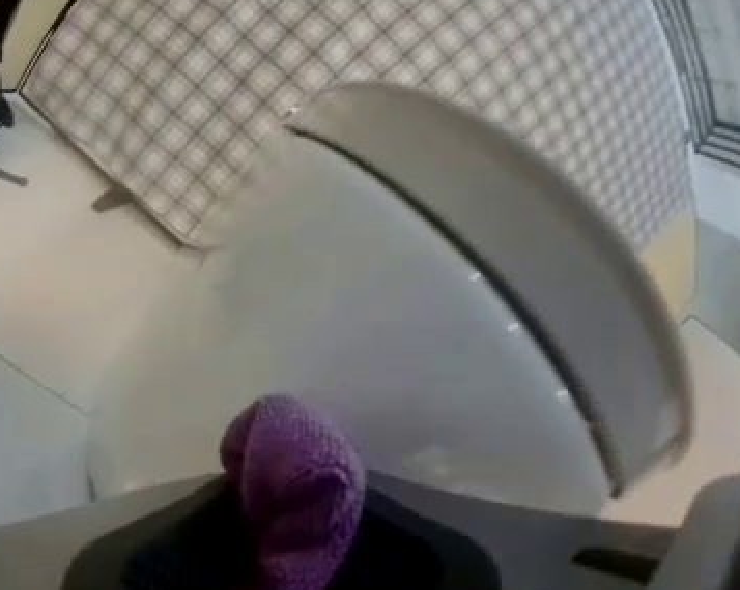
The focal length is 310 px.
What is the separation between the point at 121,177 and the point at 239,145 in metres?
0.314

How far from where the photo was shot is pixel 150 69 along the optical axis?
1.704 ft

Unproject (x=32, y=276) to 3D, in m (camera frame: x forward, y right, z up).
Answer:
(0.318, -0.535, 0.044)

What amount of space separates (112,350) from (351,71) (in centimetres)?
77.6

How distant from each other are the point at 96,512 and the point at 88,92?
93.3cm

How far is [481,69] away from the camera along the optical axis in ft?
2.426

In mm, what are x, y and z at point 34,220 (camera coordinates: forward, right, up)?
(367, -614, 163)

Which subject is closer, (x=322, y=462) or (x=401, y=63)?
(x=322, y=462)

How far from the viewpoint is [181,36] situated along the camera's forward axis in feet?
1.690

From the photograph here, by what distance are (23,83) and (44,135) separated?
7.18 inches

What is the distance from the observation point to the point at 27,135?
44.1 centimetres

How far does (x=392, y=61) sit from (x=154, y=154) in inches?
24.06

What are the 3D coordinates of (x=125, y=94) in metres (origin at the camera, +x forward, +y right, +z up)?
(0.521, -0.532, 0.500)

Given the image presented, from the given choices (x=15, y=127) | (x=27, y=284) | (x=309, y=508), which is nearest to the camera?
(x=309, y=508)

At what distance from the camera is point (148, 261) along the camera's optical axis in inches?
23.74

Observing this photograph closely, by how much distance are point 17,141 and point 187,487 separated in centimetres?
93.3

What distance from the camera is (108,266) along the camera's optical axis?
48.4 centimetres

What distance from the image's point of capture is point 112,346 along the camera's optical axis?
1.290 ft

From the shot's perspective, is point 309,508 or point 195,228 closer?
point 309,508

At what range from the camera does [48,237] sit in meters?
0.383

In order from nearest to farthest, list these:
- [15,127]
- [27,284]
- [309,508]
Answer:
1. [309,508]
2. [27,284]
3. [15,127]

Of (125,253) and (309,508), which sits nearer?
(309,508)

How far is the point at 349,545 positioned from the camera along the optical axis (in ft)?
0.219
